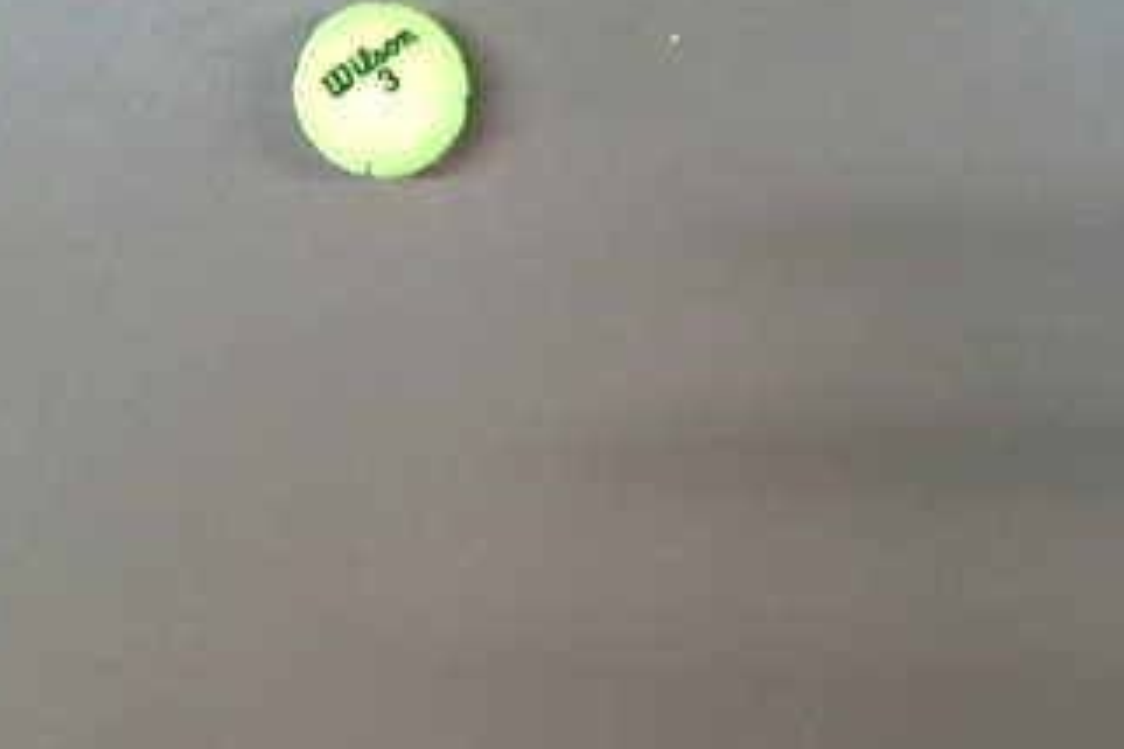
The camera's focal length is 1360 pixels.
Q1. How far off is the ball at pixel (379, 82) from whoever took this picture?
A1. 20.3 inches

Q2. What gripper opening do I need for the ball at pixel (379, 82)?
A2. 2.6 inches

